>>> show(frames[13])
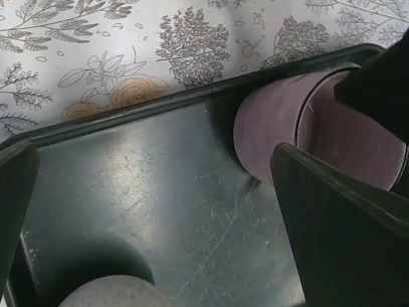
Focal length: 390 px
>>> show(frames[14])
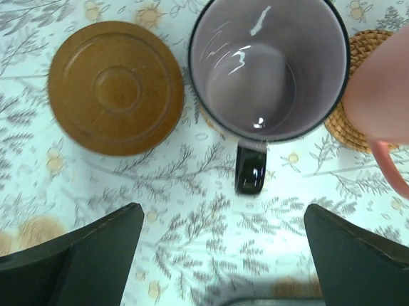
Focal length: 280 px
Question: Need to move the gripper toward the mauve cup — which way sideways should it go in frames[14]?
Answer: Right

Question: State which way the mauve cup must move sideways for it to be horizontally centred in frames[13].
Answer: Left

